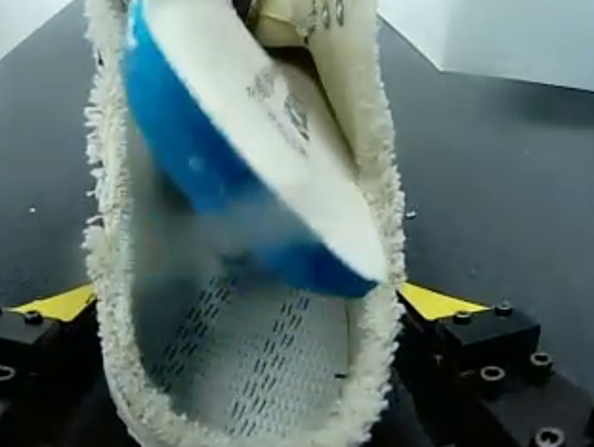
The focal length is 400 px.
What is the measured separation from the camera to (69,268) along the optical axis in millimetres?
132

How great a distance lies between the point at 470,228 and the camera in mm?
178

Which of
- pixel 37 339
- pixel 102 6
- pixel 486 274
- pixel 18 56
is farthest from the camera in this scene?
pixel 18 56

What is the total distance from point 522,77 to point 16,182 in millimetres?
414

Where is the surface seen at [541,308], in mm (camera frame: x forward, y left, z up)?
(146, -104, -41)

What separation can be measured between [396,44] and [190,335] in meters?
0.35

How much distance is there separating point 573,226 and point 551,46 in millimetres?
230

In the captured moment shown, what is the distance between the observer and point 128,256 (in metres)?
0.08

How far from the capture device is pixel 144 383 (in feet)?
0.24

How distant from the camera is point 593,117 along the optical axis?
0.30 metres

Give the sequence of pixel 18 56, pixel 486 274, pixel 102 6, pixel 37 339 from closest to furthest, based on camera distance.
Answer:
pixel 37 339 < pixel 102 6 < pixel 486 274 < pixel 18 56

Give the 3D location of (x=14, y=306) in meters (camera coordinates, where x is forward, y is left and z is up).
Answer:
(0.115, 0.097, -0.034)

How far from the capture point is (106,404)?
103mm

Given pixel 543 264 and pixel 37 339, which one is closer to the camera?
pixel 37 339

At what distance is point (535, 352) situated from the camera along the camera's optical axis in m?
0.07

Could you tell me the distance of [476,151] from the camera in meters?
0.23

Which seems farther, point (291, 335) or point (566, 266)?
point (566, 266)

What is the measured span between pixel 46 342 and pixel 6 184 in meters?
0.13

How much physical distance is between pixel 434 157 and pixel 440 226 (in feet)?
0.18

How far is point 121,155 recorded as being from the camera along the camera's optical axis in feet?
0.28

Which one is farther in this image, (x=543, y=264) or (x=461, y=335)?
(x=543, y=264)

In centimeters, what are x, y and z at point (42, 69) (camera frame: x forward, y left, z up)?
(24.3, 19.1, 11.0)

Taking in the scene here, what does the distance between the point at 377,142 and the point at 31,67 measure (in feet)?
0.93
